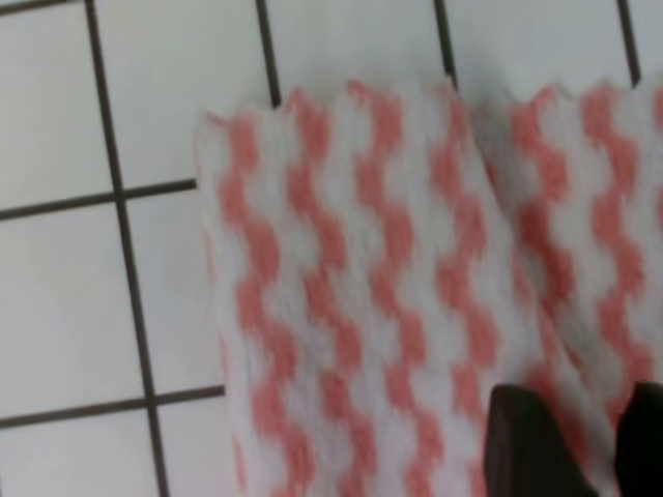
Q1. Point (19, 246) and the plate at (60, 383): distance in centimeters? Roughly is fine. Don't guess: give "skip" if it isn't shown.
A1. skip

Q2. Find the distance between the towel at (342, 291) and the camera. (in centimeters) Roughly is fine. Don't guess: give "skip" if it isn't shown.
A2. The camera is 14 cm from the towel at (342, 291).

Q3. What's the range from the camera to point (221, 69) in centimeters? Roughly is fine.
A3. That's 14 cm.

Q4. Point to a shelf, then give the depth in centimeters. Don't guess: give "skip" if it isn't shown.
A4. skip

